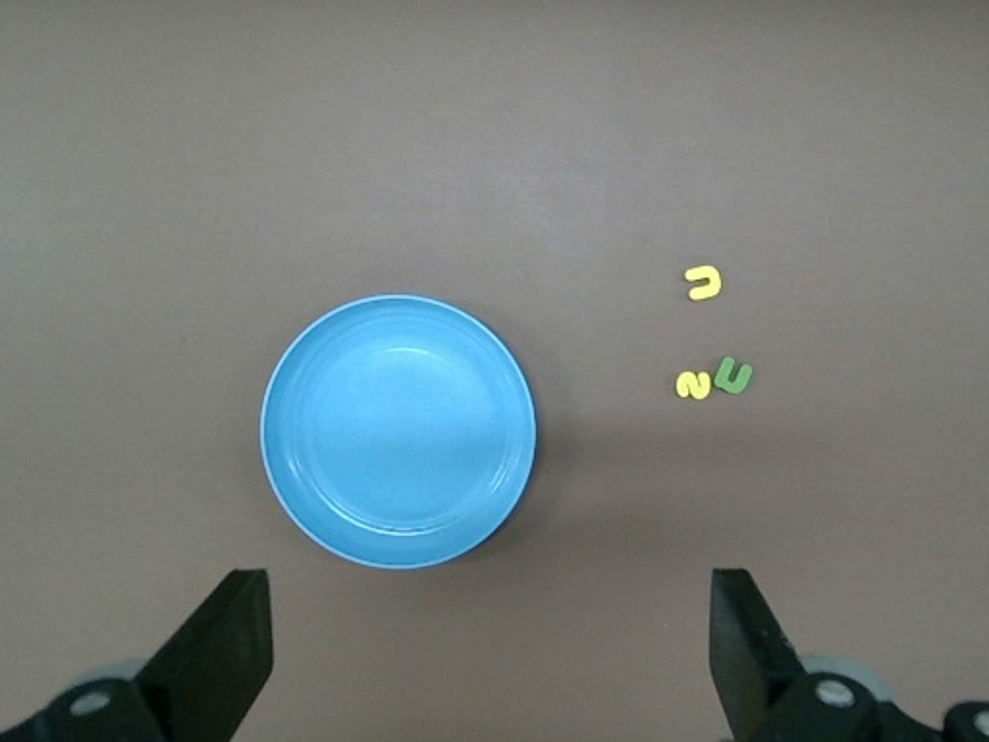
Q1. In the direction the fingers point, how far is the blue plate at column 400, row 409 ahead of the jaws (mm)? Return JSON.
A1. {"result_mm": 389}

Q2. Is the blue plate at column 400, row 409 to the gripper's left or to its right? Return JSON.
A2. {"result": "left"}

